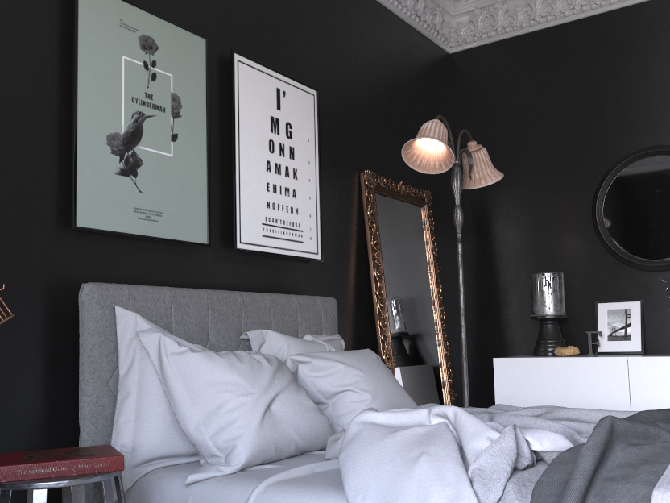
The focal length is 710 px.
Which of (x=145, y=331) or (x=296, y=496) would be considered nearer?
(x=296, y=496)

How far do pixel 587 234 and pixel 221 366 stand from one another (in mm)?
3710

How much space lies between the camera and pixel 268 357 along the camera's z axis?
123 inches

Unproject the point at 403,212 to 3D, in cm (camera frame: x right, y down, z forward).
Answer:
(51, -29, 528)

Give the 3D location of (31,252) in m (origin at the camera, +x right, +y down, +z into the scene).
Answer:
(-1.19, 0.01, 2.78)

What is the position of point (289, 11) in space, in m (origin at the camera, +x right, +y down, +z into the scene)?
(-0.28, -1.46, 4.38)

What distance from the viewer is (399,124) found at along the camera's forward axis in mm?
5445

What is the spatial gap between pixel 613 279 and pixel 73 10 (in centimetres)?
416

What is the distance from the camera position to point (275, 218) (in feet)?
13.1

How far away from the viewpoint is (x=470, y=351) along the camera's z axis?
5980 mm

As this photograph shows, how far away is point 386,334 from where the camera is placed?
4.72 m

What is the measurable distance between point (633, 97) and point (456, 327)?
224 cm

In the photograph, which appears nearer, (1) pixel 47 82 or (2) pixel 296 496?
(2) pixel 296 496

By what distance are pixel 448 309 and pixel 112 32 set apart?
3608 mm

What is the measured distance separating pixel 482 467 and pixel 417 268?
3366 mm

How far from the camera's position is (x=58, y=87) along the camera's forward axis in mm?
2964

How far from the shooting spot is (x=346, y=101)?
15.9 ft

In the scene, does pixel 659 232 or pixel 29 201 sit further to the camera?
pixel 659 232

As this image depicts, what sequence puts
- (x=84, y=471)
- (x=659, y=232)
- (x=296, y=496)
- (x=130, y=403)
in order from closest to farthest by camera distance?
1. (x=84, y=471)
2. (x=296, y=496)
3. (x=130, y=403)
4. (x=659, y=232)

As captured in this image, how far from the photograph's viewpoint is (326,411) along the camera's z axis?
328cm

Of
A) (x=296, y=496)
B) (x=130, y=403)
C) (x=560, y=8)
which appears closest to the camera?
(x=296, y=496)

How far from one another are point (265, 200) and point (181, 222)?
2.16 ft

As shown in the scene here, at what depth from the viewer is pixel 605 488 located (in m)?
1.75
